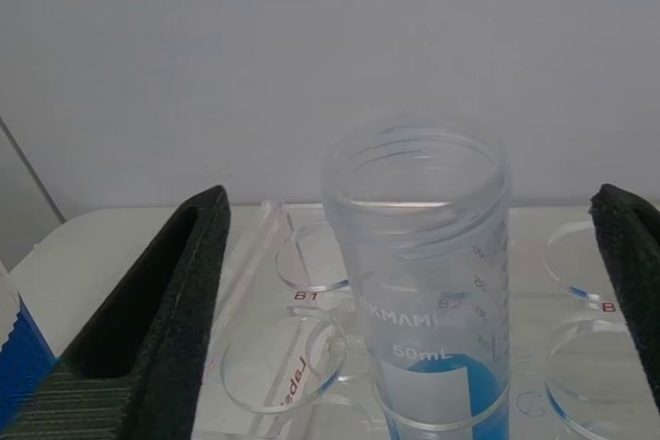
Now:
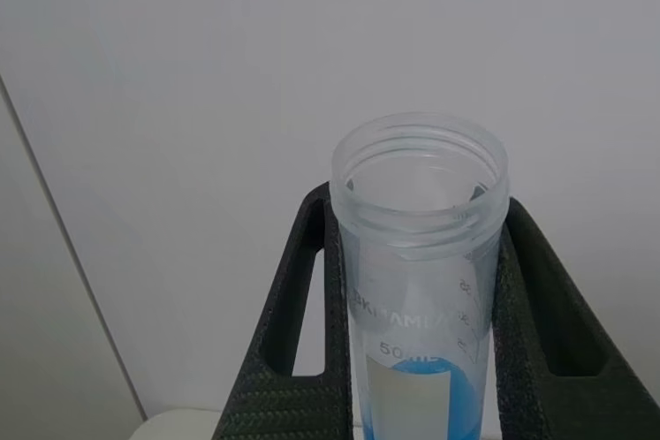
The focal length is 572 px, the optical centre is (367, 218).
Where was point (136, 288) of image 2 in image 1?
[6, 34]
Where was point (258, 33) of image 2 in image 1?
out of view
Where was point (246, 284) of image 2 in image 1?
[140, 1]
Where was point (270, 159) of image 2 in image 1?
out of view
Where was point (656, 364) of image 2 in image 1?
out of view
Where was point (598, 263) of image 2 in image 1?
out of view
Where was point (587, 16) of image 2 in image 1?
out of view
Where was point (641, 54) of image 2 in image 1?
out of view
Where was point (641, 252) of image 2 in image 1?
out of view
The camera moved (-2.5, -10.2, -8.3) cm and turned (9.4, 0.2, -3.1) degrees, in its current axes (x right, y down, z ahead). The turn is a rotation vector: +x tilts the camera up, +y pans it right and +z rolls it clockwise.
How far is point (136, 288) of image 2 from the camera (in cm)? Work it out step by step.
Same point in image 1: (6, 34)
Lens distortion: small
With the camera's turn undone = (6, 34) rotated by (-9.4, -0.2, 3.1) degrees = (25, 115)
Disparity in y = 115 - 288 = -173 px
Pixels from centre = 115 - 218 = -103 px
Depth = (focal length * move down - pixels from centre * move ahead) / disparity = (572 * (-10.2) - (-103) * (-8.3)) / (-173) = (-5834.4 - 854.9) / (-173) = -6689.3 / (-173) = 38.7 cm
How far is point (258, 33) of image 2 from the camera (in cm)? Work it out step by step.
Same point in image 1: out of view, so can't triangulate
Estimated depth ≈ 27.4 cm
